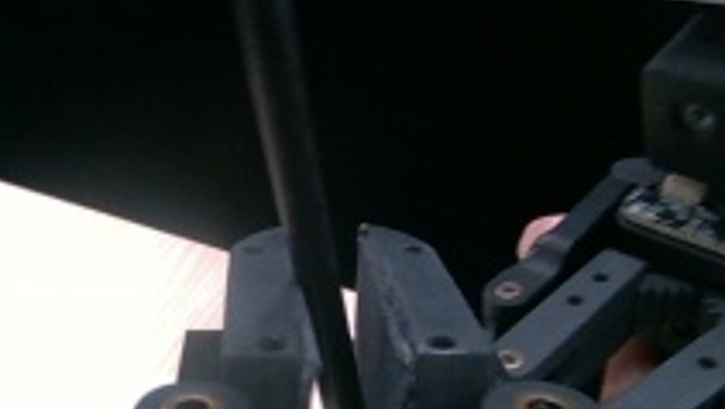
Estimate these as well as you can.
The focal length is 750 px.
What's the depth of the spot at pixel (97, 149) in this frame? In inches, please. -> approximately 50.0 inches
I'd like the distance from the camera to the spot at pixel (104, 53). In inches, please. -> approximately 47.1 inches
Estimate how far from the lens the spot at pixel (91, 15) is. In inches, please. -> approximately 46.5 inches
